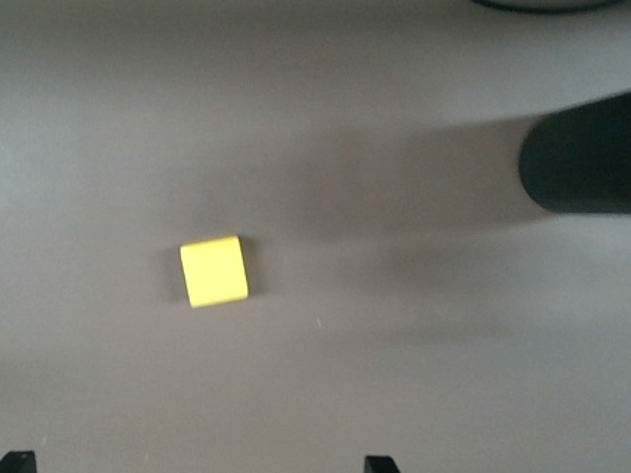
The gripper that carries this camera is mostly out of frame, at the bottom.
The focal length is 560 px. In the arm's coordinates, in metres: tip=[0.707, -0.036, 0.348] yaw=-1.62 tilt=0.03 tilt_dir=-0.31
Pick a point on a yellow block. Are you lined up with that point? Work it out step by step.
Yellow block: pixel (214, 272)
Where the gripper would land: (224, 298)
Offset right in the picture ≈ -0.006 m
Offset up in the picture ≈ 0.029 m
Picture right, in the arm's axes = (cos(yaw), sin(yaw)) = (cos(-1.62), sin(-1.62)) = (-0.049, -0.999)
Picture up, in the arm's axes = (-sin(yaw), cos(yaw)) = (0.999, -0.049)
Move = offset right × picture right + offset up × picture up = -0.006 × (-0.049, -0.999) + 0.029 × (0.999, -0.049) = (0.029, 0.005) m
Target = tip + move = (0.707, -0.036) + (0.029, 0.005) = (0.736, -0.031) m
Length of the move = √(0.029² + 0.005²) = 0.029 m
Lined up (within 0.02 m)? 0.029 ≥ 0.02, so no
